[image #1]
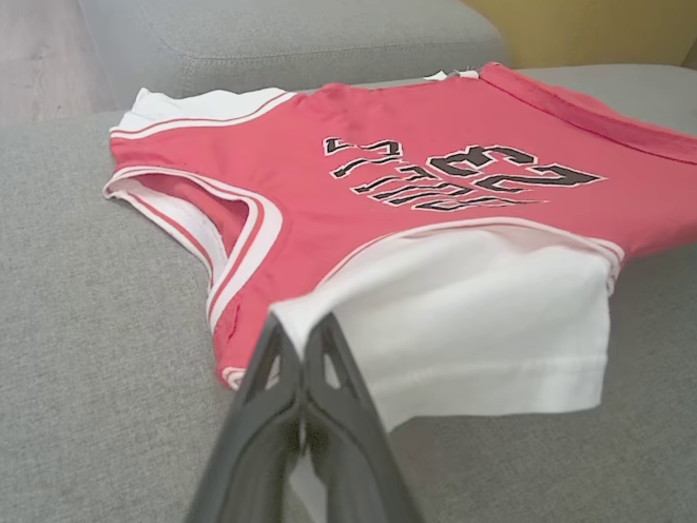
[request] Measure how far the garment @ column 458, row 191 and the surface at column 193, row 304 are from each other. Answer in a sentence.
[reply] Measured point to point, the garment @ column 458, row 191 and the surface at column 193, row 304 are 18.0 cm apart.
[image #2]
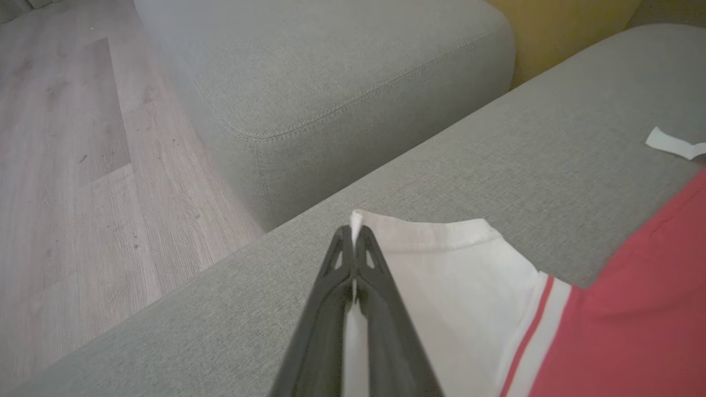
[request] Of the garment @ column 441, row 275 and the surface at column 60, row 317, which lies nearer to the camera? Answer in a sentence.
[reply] From the camera's viewpoint, the closer of the garment @ column 441, row 275 and the surface at column 60, row 317 is the garment @ column 441, row 275.
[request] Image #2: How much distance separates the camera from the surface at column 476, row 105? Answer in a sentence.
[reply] The surface at column 476, row 105 lies at roughly 48.6 cm from the camera.
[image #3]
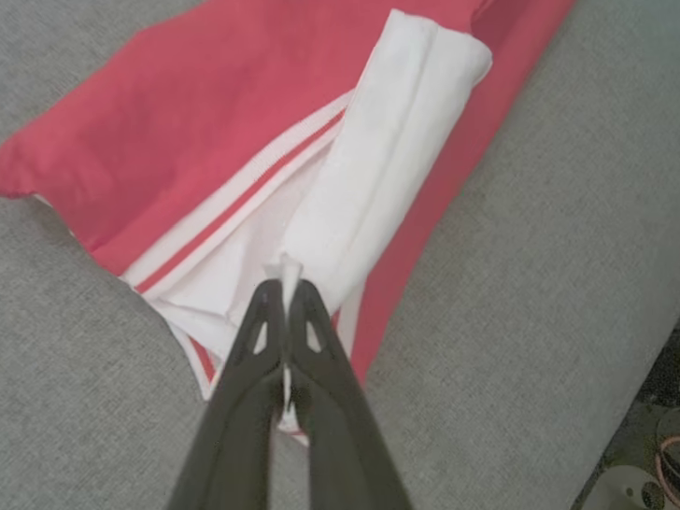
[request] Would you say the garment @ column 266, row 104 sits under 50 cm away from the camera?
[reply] yes
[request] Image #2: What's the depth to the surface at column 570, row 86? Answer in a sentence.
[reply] Measured from the camera, the surface at column 570, row 86 is 29.4 cm away.
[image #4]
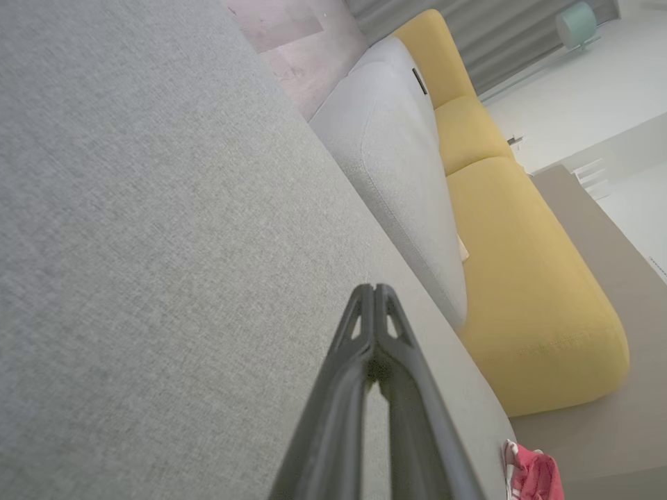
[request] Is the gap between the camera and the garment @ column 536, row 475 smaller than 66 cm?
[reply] yes
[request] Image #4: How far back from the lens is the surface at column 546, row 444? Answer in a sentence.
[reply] Relative to the camera, the surface at column 546, row 444 sits at a depth of 83.3 cm.
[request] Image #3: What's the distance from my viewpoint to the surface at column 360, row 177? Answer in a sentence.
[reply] The distance from the camera to the surface at column 360, row 177 comes out to 13.0 cm.
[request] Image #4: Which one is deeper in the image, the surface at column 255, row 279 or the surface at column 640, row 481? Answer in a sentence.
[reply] For the surface at column 640, row 481 versus the surface at column 255, row 279, the deeper object is the surface at column 640, row 481.
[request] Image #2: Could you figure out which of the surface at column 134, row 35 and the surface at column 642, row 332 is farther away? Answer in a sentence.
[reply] Of the pair the surface at column 134, row 35 and the surface at column 642, row 332, the one farther out is the surface at column 134, row 35.
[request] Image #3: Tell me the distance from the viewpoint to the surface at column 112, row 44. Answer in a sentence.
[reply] The distance between the lens and the surface at column 112, row 44 is 19.9 cm.
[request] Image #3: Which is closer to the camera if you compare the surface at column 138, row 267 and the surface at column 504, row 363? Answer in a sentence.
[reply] The nearer to the camera, of the surface at column 138, row 267 and the surface at column 504, row 363, is the surface at column 138, row 267.
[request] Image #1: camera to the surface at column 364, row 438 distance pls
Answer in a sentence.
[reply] From the lens, the surface at column 364, row 438 is about 7.3 cm away.
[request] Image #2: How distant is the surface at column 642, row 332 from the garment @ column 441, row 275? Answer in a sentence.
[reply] Taking depth into account, the garment @ column 441, row 275 and the surface at column 642, row 332 are 11.2 cm apart.
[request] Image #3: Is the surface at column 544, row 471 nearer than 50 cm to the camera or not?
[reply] yes
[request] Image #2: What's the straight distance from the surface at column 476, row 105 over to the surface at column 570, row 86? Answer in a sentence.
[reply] A straight line from the surface at column 476, row 105 to the surface at column 570, row 86 would be 19.9 cm long.
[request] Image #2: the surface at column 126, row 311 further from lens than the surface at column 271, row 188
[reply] yes
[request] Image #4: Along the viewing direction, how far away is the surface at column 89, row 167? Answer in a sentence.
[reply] Looking through the camera, the surface at column 89, row 167 is about 16.1 cm away.
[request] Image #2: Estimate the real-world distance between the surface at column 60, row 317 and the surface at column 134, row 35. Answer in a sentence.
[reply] The 3D distance between the surface at column 60, row 317 and the surface at column 134, row 35 comes to 153.9 cm.
